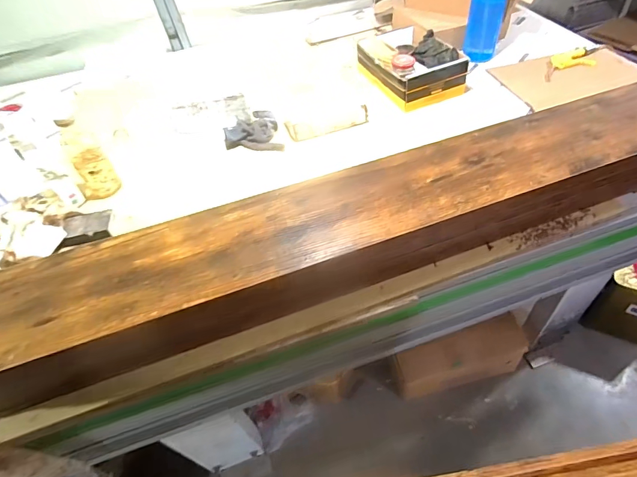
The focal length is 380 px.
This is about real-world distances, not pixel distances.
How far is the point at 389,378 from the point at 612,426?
2.734 ft

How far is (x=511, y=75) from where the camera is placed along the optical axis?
1.239 m

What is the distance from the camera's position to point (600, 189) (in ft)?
2.430

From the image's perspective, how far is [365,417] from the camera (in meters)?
1.475

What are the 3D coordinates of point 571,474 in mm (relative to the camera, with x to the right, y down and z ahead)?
(201, 187, 291)

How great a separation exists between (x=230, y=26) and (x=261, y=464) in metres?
1.703

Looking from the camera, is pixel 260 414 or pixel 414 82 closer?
pixel 414 82

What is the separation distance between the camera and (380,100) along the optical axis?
111.1cm

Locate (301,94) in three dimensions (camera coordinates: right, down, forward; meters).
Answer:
(-0.050, -0.470, 1.250)

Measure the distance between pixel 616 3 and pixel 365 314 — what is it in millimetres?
2352

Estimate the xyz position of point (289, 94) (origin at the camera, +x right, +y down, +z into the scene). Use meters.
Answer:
(-0.089, -0.468, 1.253)

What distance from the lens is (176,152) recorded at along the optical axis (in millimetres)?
1073

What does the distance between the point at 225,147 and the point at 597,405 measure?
1.606 m

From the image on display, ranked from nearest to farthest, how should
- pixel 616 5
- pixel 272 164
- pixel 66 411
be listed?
pixel 66 411 → pixel 272 164 → pixel 616 5

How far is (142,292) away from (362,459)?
1.206m

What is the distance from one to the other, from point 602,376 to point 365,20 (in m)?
1.701

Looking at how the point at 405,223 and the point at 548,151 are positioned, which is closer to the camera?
the point at 405,223

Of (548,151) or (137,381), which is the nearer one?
(137,381)

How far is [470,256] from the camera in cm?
72.9

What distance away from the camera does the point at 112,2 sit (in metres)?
1.626

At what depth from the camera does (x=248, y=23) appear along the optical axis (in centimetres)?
163.3

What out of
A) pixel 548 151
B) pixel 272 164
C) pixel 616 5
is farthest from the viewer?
pixel 616 5

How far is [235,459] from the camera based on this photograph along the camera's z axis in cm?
123.8
